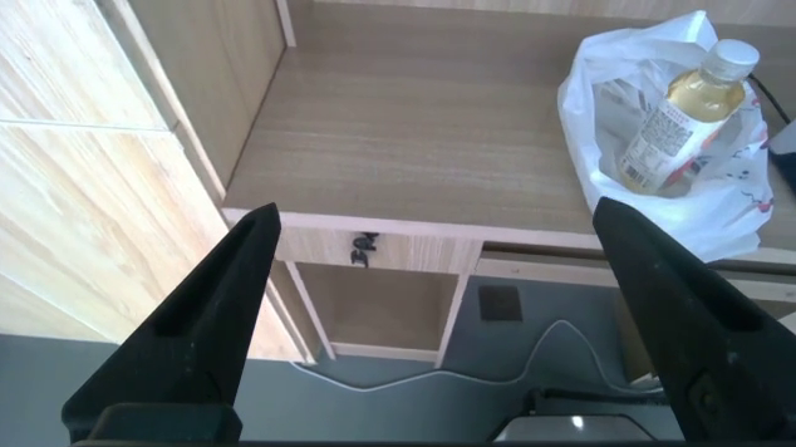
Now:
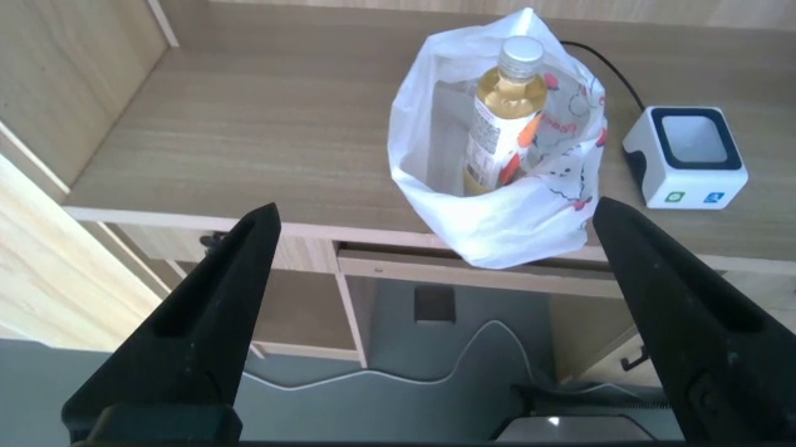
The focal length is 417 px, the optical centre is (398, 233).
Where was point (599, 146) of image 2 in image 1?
[763, 148]
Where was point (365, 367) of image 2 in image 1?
[438, 367]
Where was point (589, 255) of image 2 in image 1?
[756, 256]
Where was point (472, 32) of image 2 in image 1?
[627, 34]
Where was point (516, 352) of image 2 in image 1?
[587, 351]
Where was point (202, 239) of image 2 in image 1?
[357, 241]
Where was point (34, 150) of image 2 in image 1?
[206, 151]
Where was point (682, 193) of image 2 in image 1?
out of view
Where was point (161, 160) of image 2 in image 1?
[311, 161]
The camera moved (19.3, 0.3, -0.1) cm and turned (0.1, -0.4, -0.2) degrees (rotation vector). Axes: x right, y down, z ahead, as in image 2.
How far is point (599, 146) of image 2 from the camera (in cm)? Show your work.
Same point in image 1: (763, 148)
Lens distortion: small
Corrected for the turn = (763, 148) rotated by (-0.1, 0.4, 0.2) degrees = (768, 150)
Shift in x = 768 - 599 = 169 px
Pixels from centre = 768 - 398 = 370 px
Depth = (focal length * move right - pixels from centre * move ahead) / shift = (417 * 19.3 - 370 * (-0.1)) / 169 = (8048.1 - (-37)) / 169 = 8085.1 / 169 = 47.8 cm
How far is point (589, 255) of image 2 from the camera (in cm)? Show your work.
Same point in image 1: (756, 256)
Lens distortion: small
Corrected for the turn = (756, 256) rotated by (-0.1, 0.4, 0.2) degrees = (761, 258)
Shift in x = 761 - 589 = 172 px
Pixels from centre = 761 - 398 = 363 px
Depth = (focal length * move right - pixels from centre * move ahead) / shift = (417 * 19.3 - 363 * (-0.1)) / 172 = (8048.1 - (-36.3)) / 172 = 8084.4 / 172 = 47.0 cm
